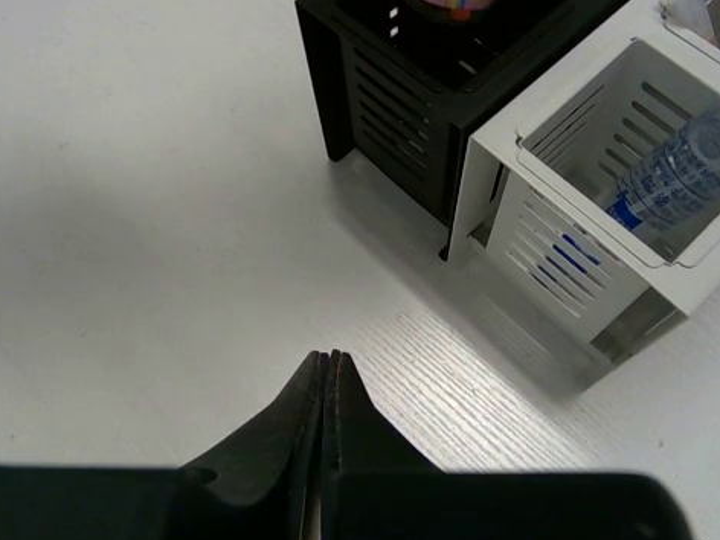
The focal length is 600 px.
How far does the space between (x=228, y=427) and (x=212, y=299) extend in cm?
7.9

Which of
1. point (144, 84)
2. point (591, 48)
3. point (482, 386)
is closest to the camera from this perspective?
point (591, 48)

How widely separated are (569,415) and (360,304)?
0.13m

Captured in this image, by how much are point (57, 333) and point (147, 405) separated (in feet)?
0.26

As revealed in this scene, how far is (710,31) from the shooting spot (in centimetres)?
26.0

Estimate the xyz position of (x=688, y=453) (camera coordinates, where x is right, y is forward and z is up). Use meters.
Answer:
(0.174, 0.309, -0.097)

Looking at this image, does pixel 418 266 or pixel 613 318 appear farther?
pixel 418 266

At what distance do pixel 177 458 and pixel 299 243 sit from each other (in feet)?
0.48

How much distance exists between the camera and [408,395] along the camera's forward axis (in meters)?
0.33

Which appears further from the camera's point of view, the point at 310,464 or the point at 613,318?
the point at 613,318

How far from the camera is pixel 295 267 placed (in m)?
0.37

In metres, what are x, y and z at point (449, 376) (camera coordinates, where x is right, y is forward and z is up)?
(0.050, 0.335, -0.060)

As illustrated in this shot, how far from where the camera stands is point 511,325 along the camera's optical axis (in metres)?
0.34

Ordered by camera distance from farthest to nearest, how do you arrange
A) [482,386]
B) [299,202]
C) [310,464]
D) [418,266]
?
[299,202] → [418,266] → [482,386] → [310,464]

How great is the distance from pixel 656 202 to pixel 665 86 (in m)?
0.05

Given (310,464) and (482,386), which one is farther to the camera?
(482,386)

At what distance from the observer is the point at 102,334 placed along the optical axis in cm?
36.0

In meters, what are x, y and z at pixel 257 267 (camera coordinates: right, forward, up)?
(-0.064, 0.371, 0.001)

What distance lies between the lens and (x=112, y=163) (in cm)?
41.1

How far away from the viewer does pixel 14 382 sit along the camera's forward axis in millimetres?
352

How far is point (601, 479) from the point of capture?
3.4cm

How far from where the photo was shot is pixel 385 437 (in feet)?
0.30

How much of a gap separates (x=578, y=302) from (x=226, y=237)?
8.46 inches
